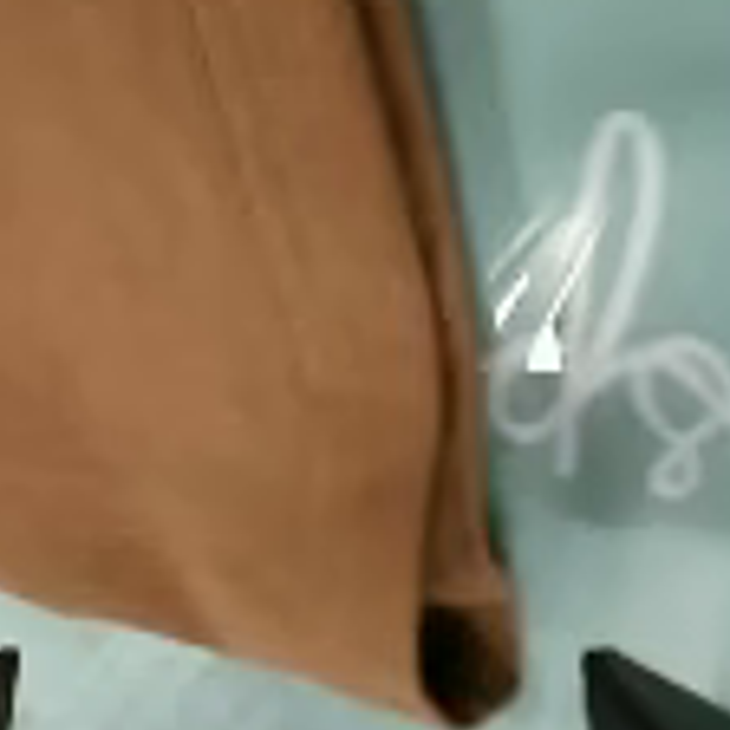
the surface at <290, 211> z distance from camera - 7 inches
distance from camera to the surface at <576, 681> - 8 inches
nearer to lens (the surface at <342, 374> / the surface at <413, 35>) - the surface at <413, 35>
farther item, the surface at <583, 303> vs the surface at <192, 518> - the surface at <192, 518>
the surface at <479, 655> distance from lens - 8 inches
